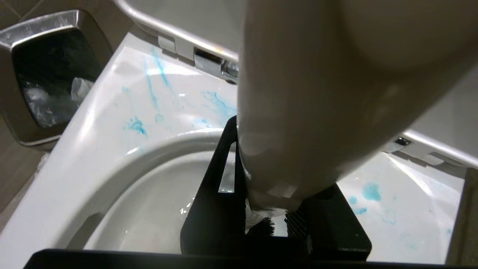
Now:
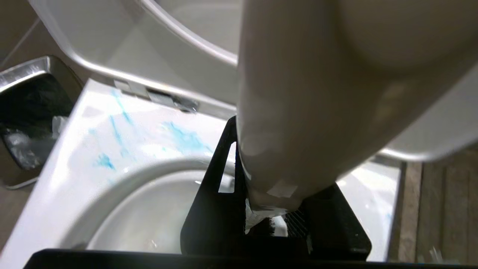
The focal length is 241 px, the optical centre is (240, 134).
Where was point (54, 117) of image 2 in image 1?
[75, 78]
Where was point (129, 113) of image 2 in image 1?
[168, 75]
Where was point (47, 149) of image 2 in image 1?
[68, 109]
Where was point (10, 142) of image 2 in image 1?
[28, 96]
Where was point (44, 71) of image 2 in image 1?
[72, 25]
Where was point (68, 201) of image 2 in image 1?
[91, 164]
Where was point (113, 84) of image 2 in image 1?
[156, 41]
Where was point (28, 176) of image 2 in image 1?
[45, 134]
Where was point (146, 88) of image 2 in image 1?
[195, 48]
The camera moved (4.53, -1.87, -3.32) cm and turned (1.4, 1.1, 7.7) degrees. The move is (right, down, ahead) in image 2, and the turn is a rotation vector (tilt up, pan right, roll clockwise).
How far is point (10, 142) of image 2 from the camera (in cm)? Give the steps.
In image 1: (28, 96)
Lens distortion: small
Corrected for the turn = (28, 96) rotated by (-1.4, -1.1, -7.7) degrees = (17, 131)
Shift in y = 131 - 142 = -11 px
Pixels from centre = 131 - 134 = -3 px
Depth = (focal length · move down - pixels from centre · move ahead) / shift = (241 · (-1.87) - (-3) · (-3.32)) / (-11) = (-450.67 - 9.96) / (-11) = -460.63 / (-11) = 41.9 cm
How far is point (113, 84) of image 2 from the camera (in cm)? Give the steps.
In image 1: (156, 41)
Lens distortion: small
Corrected for the turn = (156, 41) rotated by (-1.4, -1.1, -7.7) degrees = (140, 59)
Shift in x = 140 - 113 = 27 px
Pixels from centre = 140 - 240 = -100 px
Depth = (focal length · move right - pixels from centre · move ahead) / shift = (241 · 4.53 - (-100) · (-3.32)) / 27 = (1091.73 - 332) / 27 = 759.73 / 27 = 28.1 cm
